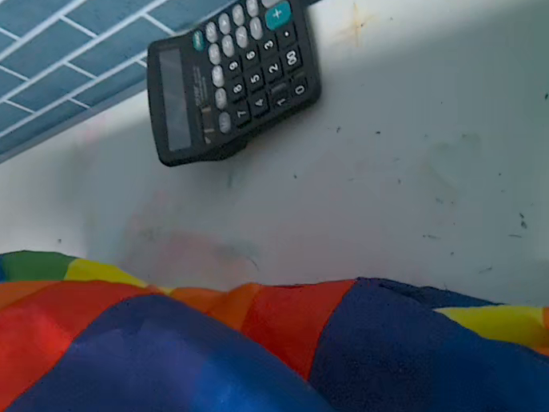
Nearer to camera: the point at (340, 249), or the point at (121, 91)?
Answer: Pretty sure it's the point at (340, 249).
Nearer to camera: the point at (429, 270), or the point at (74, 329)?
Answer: Pretty sure it's the point at (74, 329).
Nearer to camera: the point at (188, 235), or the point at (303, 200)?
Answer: Pretty sure it's the point at (303, 200).
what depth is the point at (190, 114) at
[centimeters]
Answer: Close to 46.0 cm.
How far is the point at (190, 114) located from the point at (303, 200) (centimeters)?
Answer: It's about 12.5 cm.
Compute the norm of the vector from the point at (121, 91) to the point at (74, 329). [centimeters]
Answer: I'd say 46.0 cm.
